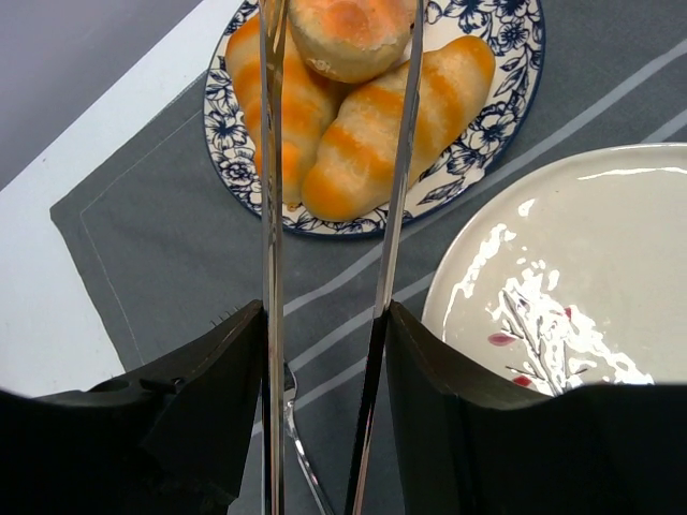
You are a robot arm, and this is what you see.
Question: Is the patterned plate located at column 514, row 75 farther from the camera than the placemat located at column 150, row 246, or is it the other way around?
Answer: The placemat is the more distant one.

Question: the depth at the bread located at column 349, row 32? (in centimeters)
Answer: Around 19.5 centimeters.

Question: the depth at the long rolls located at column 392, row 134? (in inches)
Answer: The depth is 8.6 inches.

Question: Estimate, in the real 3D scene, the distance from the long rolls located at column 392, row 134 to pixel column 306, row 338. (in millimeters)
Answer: ~125 millimeters

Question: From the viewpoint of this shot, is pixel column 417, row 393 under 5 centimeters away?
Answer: nope

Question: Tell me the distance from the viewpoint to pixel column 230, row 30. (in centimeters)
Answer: I'd estimate 29.4 centimeters.

